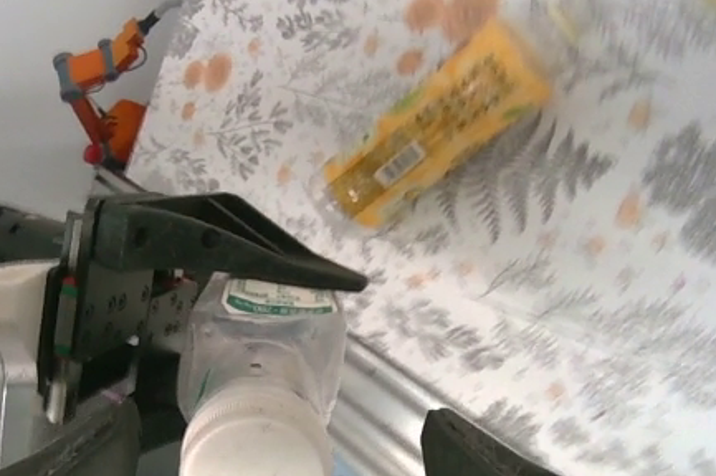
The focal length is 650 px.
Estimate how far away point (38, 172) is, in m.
0.770
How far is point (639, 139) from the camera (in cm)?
39.2
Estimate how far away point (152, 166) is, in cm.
73.6
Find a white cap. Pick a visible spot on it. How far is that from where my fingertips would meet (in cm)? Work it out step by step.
Where the fingertips would meet: pixel (280, 418), depth ≈ 14.9 cm
White cap: pixel (257, 448), depth ≈ 17.7 cm
Forward = object depth - fingertip depth = 17.7 - 14.9 = 2.8 cm
Right of the fingertips ≈ -0.7 cm
Down from the fingertips ≈ 1.2 cm
Distance = √(forward² + right² + down²) = √(2.8² + (-0.7)² + 1.2²) = 3.1 cm
